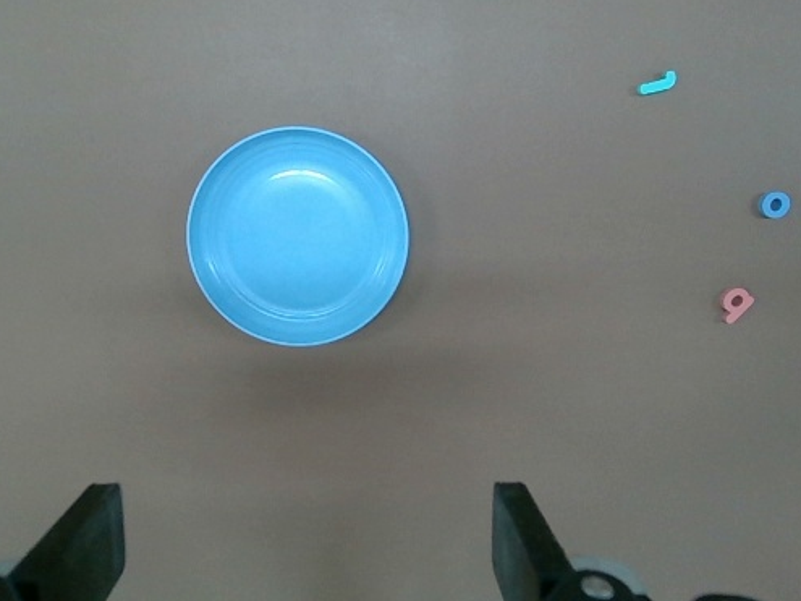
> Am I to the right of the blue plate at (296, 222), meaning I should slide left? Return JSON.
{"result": true}
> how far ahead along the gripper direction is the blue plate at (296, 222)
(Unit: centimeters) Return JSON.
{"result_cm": 41.6}
